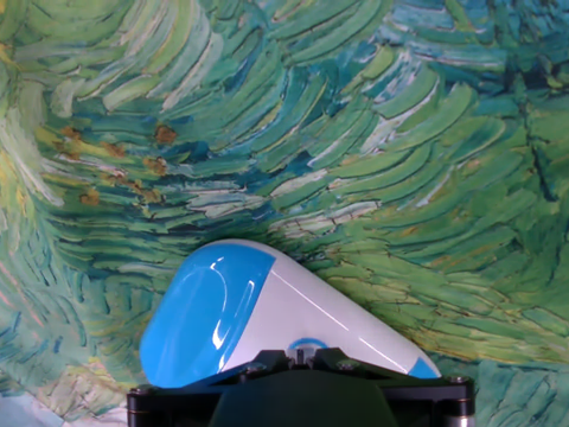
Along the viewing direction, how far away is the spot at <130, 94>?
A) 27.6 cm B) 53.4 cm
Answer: A
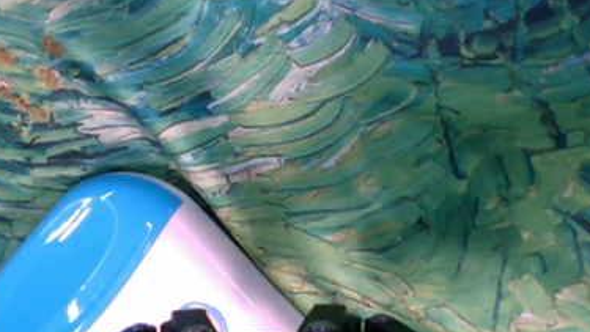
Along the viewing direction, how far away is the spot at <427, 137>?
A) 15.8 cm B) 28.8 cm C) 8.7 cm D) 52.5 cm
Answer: B
